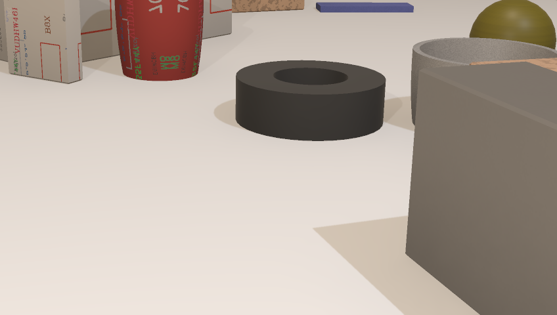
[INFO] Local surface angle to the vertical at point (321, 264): 90 degrees
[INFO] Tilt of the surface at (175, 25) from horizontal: 87 degrees
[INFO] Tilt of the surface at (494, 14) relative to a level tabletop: 48 degrees
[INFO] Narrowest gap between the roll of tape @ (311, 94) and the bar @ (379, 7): 260 millimeters
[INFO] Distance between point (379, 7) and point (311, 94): 334 millimeters
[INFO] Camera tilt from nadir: 72 degrees
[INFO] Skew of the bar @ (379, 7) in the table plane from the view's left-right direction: 8 degrees
